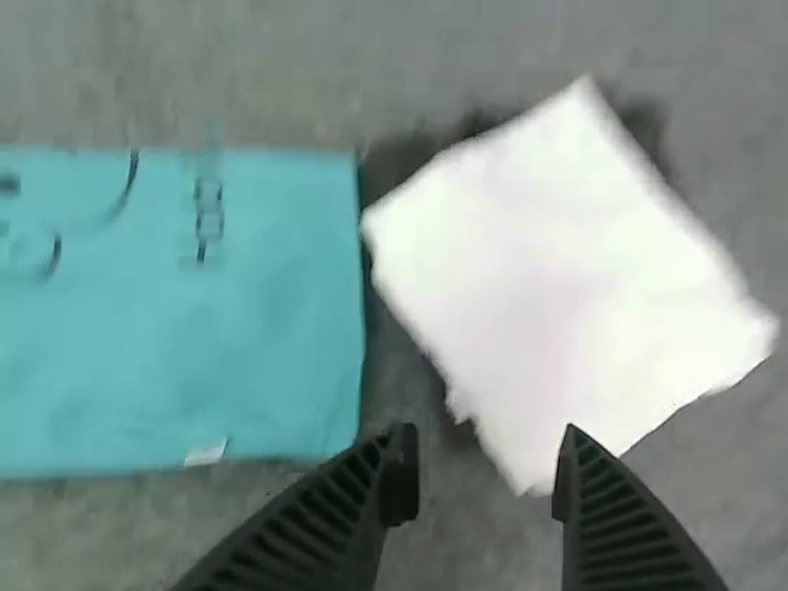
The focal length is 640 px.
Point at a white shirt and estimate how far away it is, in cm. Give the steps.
Position in the image: (563, 324)
Edge pixels: (473, 138), (653, 429)
Apparent span = sqrt((653 - 473)**2 + (429 - 138)**2) = 342 px
Real span ~ 15.4 cm
Depth = focal length * real span / apparent span = 640 * 15.4 / 342 = 28.8 cm
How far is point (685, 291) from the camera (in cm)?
30.1
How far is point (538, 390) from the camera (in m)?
0.273
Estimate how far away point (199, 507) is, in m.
0.268
